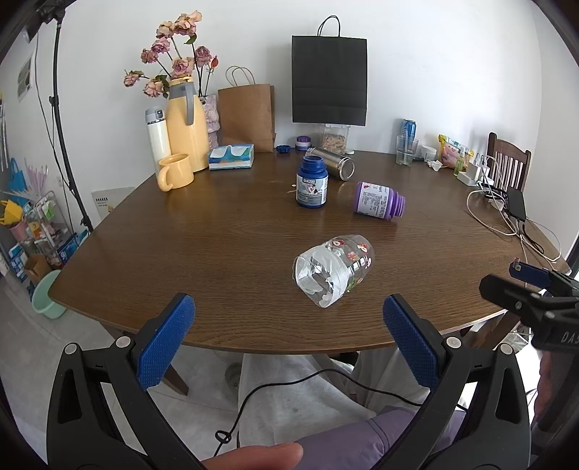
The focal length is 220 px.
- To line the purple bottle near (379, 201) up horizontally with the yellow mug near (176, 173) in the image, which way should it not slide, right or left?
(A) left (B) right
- B
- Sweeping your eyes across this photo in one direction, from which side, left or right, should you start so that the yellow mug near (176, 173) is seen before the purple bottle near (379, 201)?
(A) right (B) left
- B
